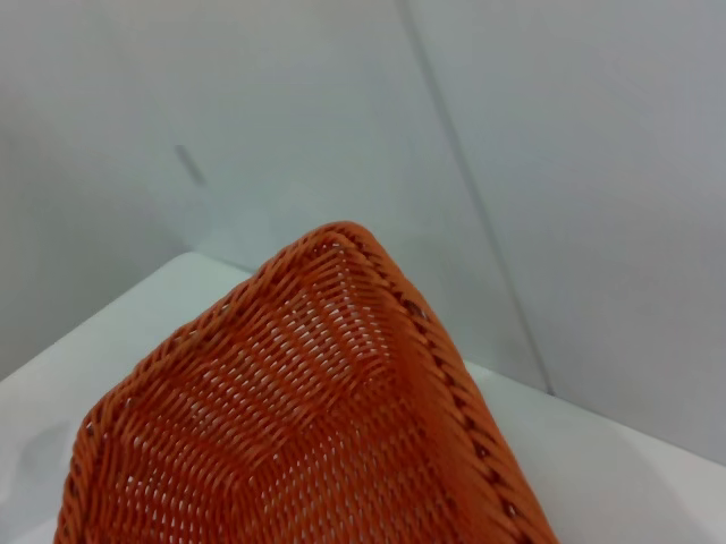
What's the distance to the point at 137,331 from the camera position? Tell me briefly.
30.4 in, roughly.
Which object lies further away from the lens, the point at 444,125 or the point at 268,116? Answer in a sentence.
It's the point at 268,116.
What is the distance between the camera and the point at 423,272? Answer in a sentence.
The point at 423,272 sits about 18.3 in away.
In this picture, how far from the camera is the point at 571,180? Answer in a sentence.
I'd estimate 11.8 in.
Could you estimate how far the point at 3,371 is from the camera? Answer in a sentence.
Its depth is about 40.9 in.
